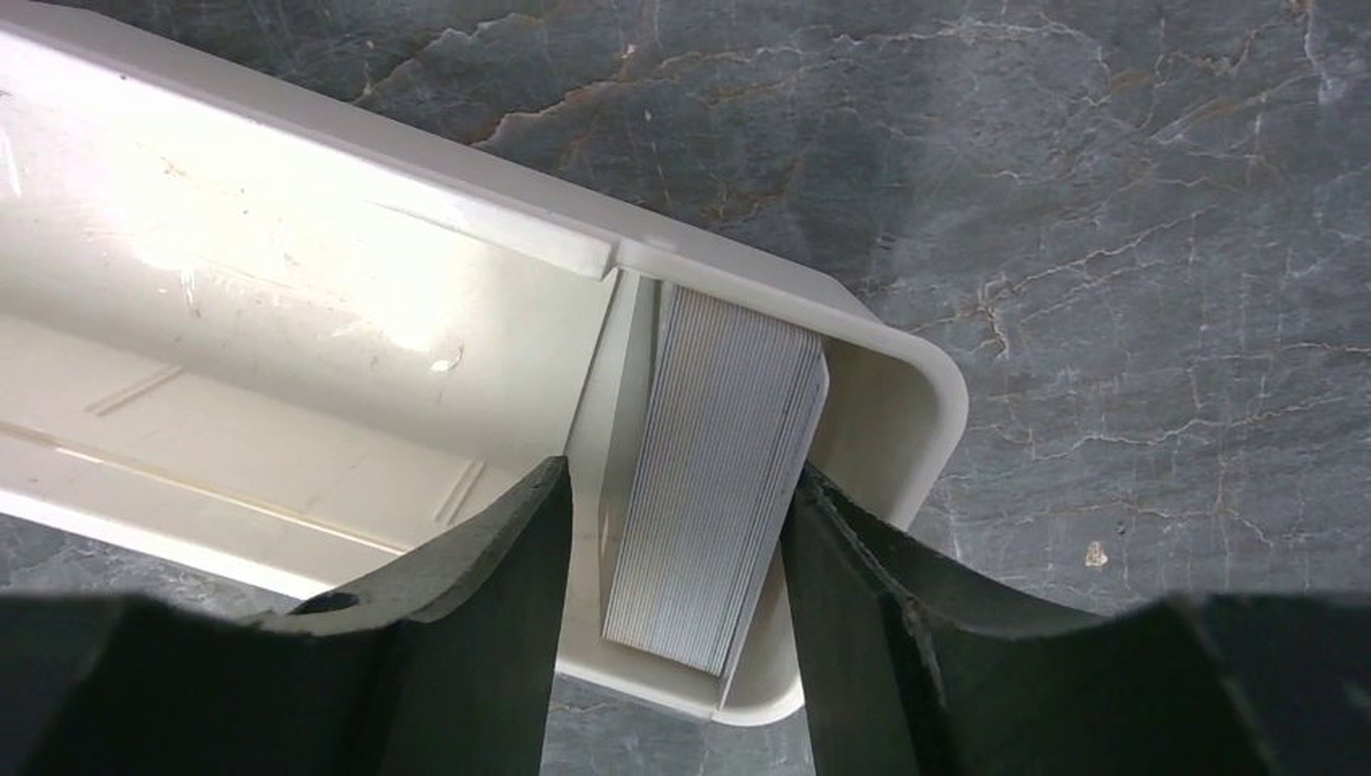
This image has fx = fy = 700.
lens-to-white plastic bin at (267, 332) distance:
188 millimetres
